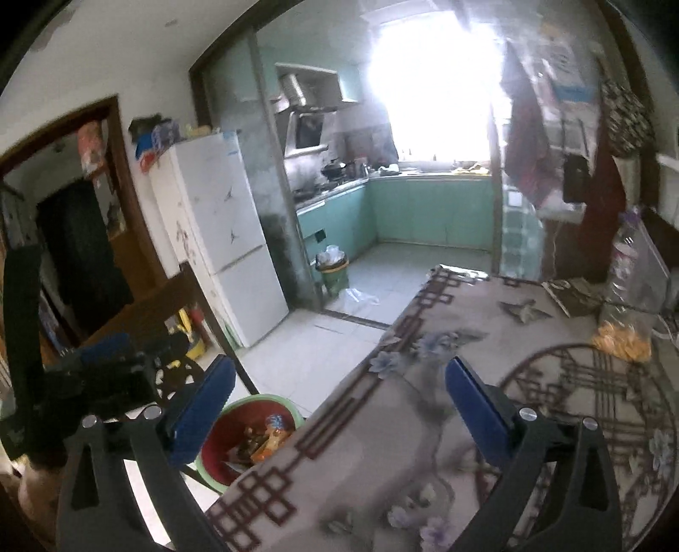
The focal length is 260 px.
the patterned tablecloth at <403, 458> z-depth:
28.4cm
true distance the basin at <254, 400> to the trash at <267, 442>:
10.4cm
the spot at pixel <231, 422> ↔ the patterned tablecloth at <403, 458> distance:
41.9cm
